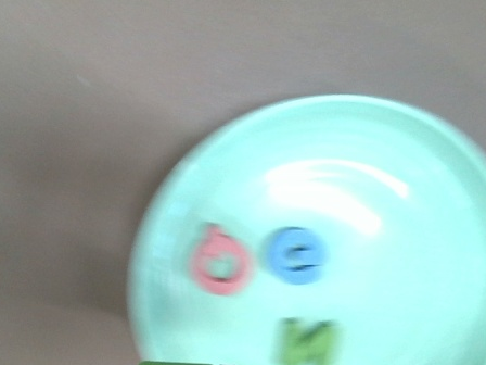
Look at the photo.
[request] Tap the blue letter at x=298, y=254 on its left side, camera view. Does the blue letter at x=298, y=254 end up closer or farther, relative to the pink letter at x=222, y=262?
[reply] farther
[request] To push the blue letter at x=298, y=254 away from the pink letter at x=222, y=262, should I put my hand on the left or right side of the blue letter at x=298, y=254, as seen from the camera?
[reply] left
